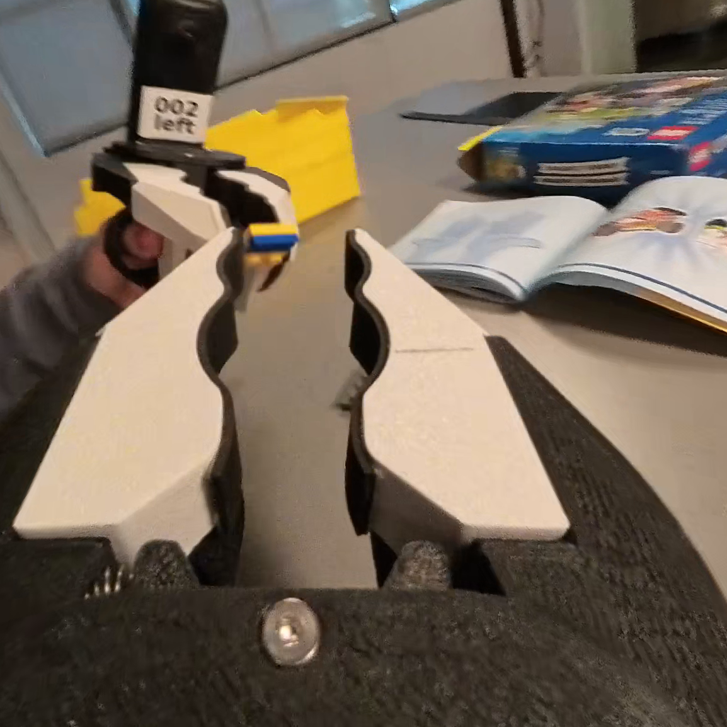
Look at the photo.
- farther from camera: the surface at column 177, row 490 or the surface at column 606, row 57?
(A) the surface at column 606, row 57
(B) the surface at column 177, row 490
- (A) the surface at column 606, row 57
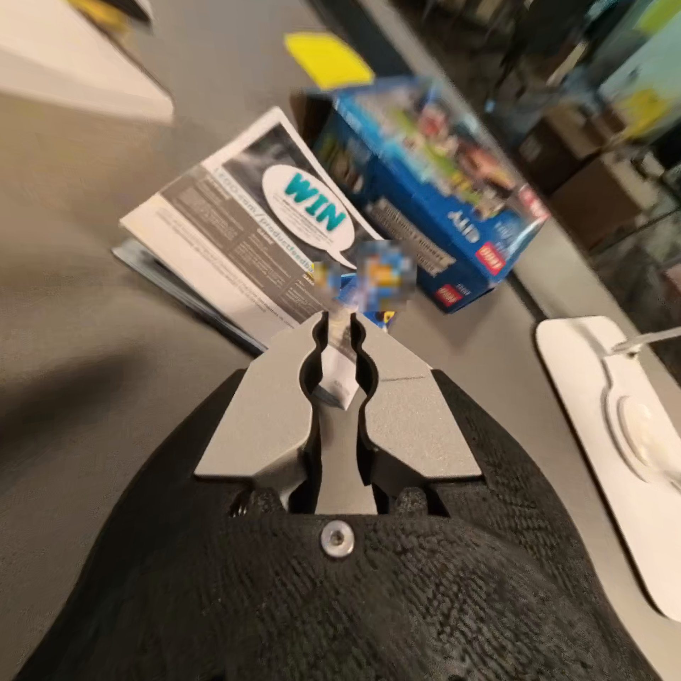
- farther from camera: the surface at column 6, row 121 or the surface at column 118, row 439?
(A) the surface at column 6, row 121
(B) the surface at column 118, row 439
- (A) the surface at column 6, row 121
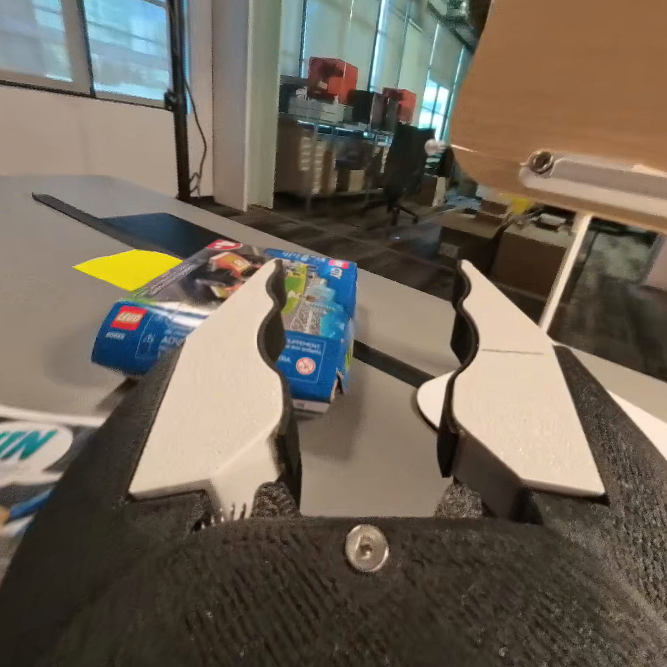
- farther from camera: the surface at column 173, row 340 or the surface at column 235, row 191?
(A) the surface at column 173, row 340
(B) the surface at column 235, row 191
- (B) the surface at column 235, row 191
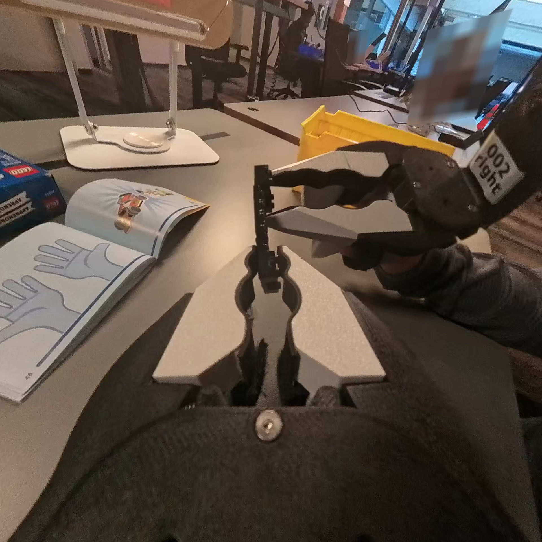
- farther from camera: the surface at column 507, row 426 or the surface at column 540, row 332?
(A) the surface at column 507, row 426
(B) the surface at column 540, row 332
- (B) the surface at column 540, row 332
